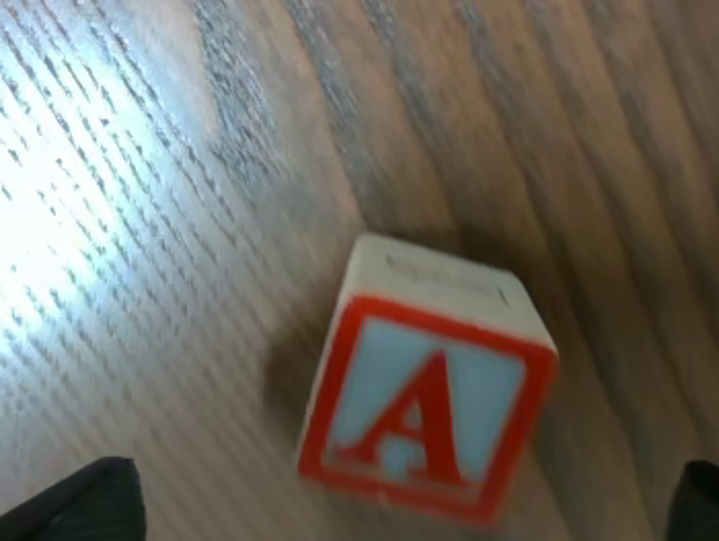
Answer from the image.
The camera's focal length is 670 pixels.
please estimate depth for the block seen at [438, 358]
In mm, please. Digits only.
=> 89
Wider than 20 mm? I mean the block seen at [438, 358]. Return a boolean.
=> True
